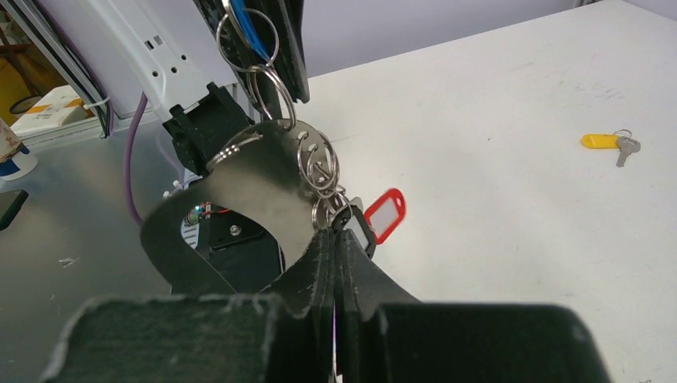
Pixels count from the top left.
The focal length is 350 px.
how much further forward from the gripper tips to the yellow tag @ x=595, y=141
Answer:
0.249 metres
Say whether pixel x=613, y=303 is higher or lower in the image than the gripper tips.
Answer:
lower
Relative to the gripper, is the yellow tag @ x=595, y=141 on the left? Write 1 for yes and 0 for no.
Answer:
0
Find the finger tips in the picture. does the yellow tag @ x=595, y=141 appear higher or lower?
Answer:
higher
